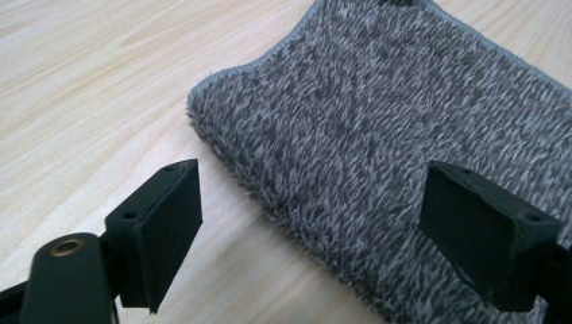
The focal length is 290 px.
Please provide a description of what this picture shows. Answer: A dark grey, fluffy piece of fabric lies on a light wood-grain surface, with two black gripper fingers visible at the lower edges of the view.
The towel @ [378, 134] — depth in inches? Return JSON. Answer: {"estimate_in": 5.2}
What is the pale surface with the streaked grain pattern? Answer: A wooden or wood-effect surface.
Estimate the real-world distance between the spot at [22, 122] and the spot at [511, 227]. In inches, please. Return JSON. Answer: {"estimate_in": 8.0}
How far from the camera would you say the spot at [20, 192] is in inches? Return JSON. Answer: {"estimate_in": 5.1}
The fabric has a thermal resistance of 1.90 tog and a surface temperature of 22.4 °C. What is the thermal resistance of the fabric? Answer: 1.90 tog.
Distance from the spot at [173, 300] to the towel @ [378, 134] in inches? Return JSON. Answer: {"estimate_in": 4.3}
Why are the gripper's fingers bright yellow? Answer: They are not yellow; they are black.
